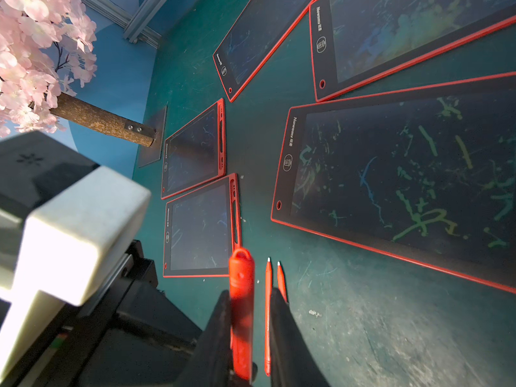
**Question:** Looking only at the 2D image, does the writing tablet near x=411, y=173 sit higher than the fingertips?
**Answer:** yes

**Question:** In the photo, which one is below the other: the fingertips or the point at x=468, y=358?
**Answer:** the point at x=468, y=358

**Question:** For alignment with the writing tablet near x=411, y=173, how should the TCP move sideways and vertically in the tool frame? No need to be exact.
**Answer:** right by 145 mm; up by 8 mm

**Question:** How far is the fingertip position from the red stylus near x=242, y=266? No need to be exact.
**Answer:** 26 mm

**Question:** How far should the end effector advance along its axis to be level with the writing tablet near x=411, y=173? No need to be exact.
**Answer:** 113 mm

